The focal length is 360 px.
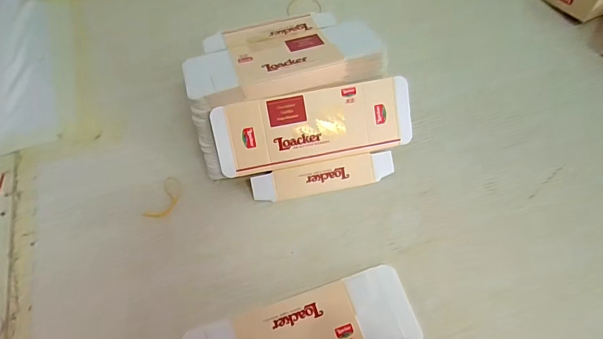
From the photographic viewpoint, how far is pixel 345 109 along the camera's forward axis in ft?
1.15

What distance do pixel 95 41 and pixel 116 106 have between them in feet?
0.36

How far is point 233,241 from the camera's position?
0.34 m

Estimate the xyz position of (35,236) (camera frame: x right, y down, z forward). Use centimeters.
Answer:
(-25.4, 6.4, 33.9)

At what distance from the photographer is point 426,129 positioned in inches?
15.54

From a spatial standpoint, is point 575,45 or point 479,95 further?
point 575,45

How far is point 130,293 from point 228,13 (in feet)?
1.27

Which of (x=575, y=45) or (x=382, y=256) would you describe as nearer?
(x=382, y=256)

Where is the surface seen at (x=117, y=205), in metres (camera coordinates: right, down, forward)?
(-0.180, 0.036, 0.349)

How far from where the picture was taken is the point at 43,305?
309 millimetres

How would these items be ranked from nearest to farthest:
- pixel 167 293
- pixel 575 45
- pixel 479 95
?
pixel 167 293 < pixel 479 95 < pixel 575 45

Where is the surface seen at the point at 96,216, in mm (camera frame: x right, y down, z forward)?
(-200, 45, 346)

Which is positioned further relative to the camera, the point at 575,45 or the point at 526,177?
the point at 575,45

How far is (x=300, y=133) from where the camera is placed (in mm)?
349

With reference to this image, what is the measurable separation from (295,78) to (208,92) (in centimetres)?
8.2

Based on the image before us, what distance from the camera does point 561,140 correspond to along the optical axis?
0.38 meters

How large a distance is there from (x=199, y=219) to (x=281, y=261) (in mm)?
90

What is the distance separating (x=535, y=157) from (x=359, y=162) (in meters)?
0.19

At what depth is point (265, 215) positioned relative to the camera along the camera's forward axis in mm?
349

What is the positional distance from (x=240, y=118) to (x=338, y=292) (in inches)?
7.14

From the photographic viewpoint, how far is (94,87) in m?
0.41

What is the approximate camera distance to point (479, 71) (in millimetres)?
446

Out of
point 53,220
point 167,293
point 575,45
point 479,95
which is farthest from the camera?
point 575,45
